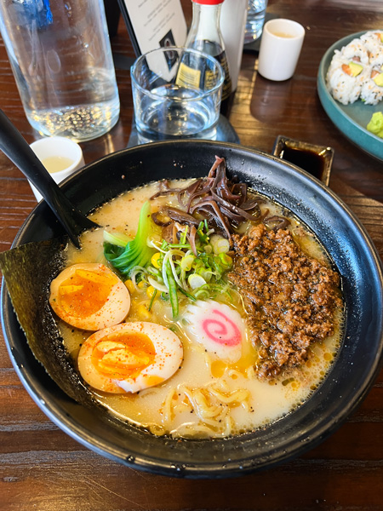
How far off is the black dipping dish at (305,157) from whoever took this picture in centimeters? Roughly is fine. 42
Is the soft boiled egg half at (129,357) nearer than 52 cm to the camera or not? Yes.
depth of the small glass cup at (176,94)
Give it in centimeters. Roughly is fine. 48
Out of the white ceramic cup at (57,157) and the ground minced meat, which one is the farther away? white ceramic cup
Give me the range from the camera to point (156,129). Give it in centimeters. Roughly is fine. 45
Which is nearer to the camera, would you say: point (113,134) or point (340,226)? point (340,226)
